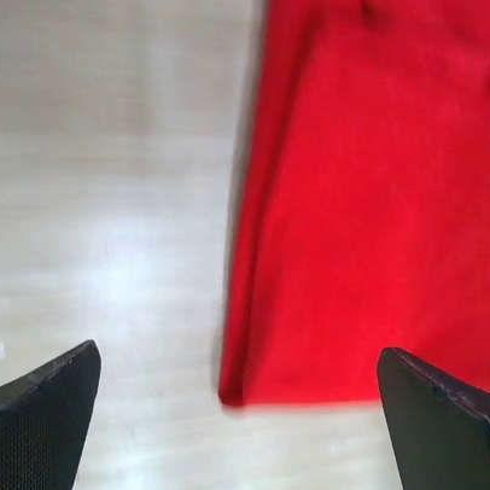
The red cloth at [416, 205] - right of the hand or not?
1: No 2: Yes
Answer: 2
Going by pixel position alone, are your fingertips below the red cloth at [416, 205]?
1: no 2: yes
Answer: 2
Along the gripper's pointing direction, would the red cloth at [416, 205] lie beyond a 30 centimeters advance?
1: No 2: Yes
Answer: 1
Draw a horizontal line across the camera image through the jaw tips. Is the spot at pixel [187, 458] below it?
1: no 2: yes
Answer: 2
